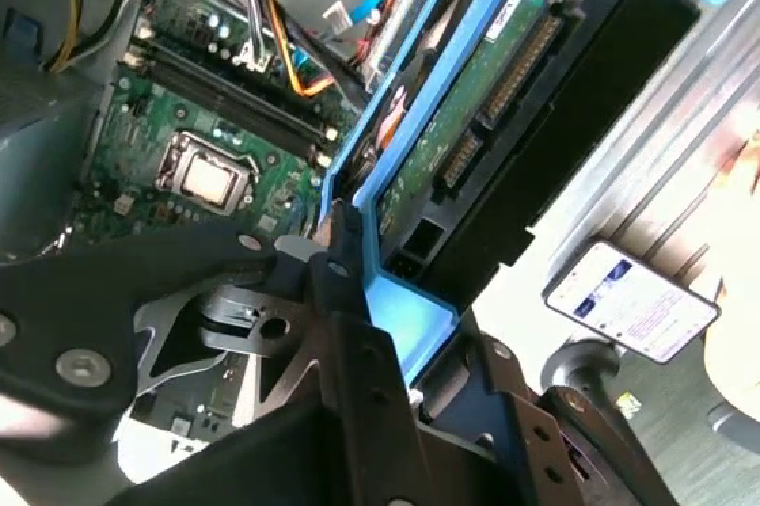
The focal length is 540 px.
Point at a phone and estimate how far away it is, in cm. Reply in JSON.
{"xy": [607, 292], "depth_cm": 48.7}
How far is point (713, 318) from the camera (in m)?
0.50
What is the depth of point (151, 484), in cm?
6.1
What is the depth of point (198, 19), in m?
0.37
